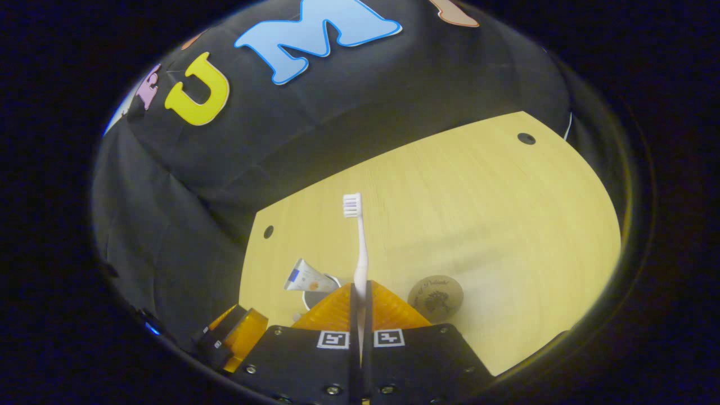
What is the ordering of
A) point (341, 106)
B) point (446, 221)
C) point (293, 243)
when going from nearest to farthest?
point (446, 221), point (341, 106), point (293, 243)

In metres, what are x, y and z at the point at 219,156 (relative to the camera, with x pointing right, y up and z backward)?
(-0.493, 0.199, -0.463)

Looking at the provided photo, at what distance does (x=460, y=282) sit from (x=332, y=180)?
1.719ft

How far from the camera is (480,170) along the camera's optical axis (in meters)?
0.358

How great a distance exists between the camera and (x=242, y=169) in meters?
0.531

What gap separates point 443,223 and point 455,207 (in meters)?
0.049

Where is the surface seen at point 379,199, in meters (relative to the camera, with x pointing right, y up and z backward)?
(0.048, 0.021, -0.460)

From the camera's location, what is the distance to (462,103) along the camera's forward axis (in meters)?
0.398

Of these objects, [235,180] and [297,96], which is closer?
[297,96]

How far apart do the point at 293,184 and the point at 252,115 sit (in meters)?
0.326

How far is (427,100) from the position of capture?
39.9 cm

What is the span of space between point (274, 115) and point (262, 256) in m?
0.530

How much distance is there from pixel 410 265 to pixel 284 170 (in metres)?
0.519

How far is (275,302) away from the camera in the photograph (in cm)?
40.6

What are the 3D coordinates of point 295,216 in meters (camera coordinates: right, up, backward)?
(-0.227, -0.036, -0.599)

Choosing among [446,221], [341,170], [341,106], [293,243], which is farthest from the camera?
[341,170]

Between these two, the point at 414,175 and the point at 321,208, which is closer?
the point at 414,175

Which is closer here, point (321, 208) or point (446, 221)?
point (446, 221)

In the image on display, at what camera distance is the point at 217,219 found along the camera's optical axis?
0.687m

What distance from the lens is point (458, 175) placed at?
1.260 feet

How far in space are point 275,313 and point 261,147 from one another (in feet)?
1.871

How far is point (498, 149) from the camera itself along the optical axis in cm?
36.0

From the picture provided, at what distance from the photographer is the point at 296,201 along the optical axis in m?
0.659
